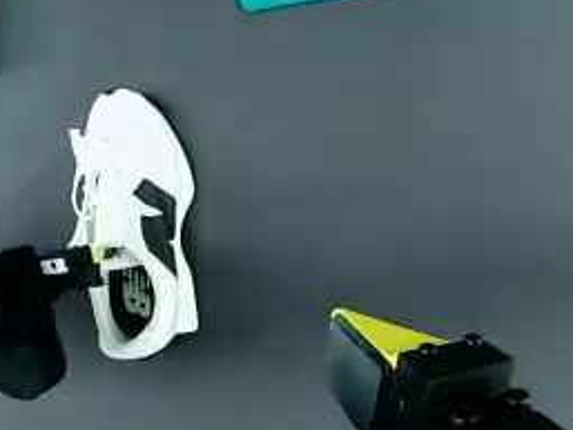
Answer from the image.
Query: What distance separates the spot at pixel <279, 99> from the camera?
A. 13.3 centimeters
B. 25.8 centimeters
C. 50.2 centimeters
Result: C.
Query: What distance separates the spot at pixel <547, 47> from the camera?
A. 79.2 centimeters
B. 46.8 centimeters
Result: B.
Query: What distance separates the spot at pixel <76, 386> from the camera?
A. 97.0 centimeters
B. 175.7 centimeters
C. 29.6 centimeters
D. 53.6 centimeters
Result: D.
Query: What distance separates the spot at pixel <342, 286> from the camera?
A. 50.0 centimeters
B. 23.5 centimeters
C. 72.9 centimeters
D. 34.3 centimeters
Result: A.
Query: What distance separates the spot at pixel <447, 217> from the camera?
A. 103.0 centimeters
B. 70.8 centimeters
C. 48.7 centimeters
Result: C.
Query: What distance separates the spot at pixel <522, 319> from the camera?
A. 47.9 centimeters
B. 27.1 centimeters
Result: A.
